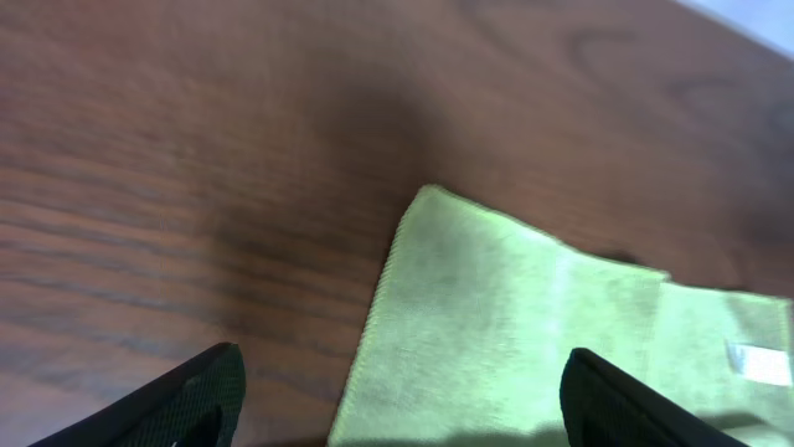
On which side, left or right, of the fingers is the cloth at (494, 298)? right
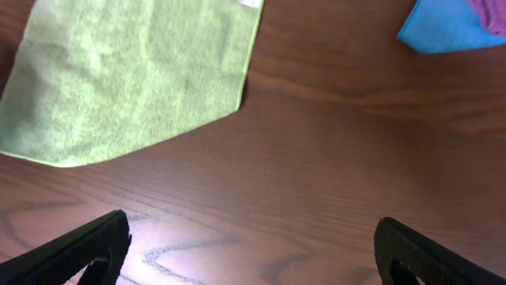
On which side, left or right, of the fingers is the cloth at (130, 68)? left
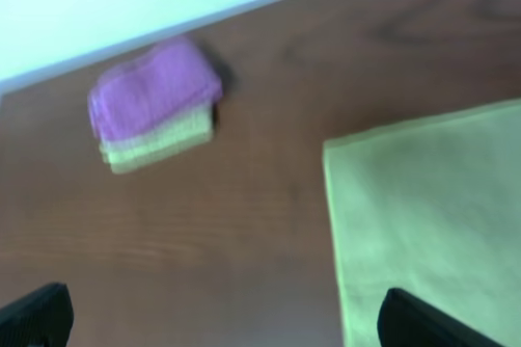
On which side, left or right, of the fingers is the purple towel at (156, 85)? left
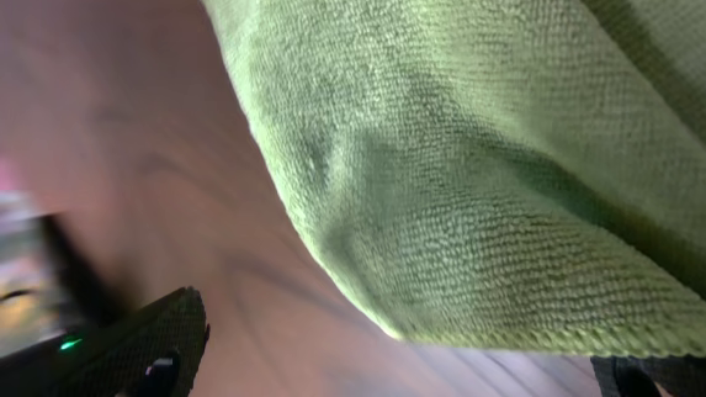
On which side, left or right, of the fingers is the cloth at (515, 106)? right
